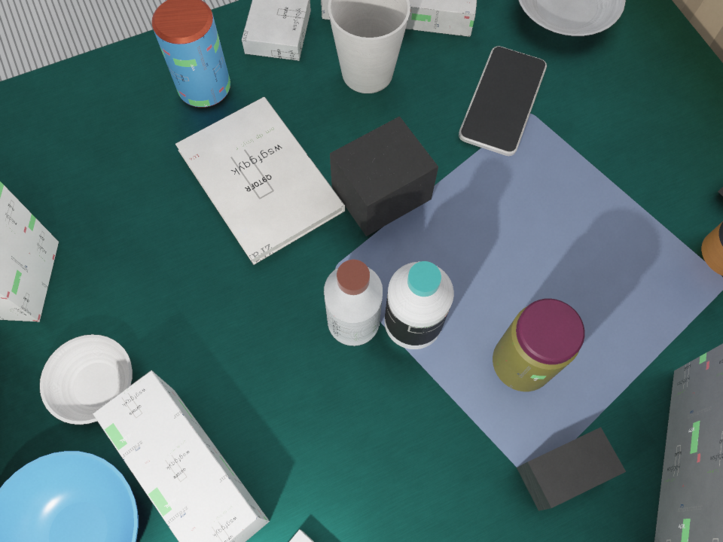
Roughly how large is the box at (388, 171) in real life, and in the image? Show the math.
Physical size ≈ 11.1 cm
Endpoints: (340, 199), (425, 150)
Apparent size = √((425 − 340)² + (199 − 150)²) = 98 px
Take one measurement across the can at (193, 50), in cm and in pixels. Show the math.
Physical size ≈ 6.3 cm
Endpoints: (166, 60), (219, 42)
Apparent size = √((219 − 166)² + (60 − 42)²) = 56 px
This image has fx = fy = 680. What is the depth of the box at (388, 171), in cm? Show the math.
Distance from the camera = focal length × physical size / apparent size = 680 × 11.1 / 98 = 77.0 cm
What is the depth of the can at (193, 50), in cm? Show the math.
Distance from the camera = focal length × physical size / apparent size = 680 × 6.3 / 56 = 76.5 cm
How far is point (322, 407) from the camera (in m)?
0.70
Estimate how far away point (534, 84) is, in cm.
84.7
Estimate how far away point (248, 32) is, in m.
0.85
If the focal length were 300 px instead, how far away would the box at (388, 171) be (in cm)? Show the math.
Distance from the camera = focal length × physical size / apparent size = 300 × 11.1 / 98 = 34.0 cm
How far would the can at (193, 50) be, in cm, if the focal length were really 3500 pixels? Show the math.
Distance from the camera = focal length × physical size / apparent size = 3500 × 6.3 / 56 = 393.8 cm
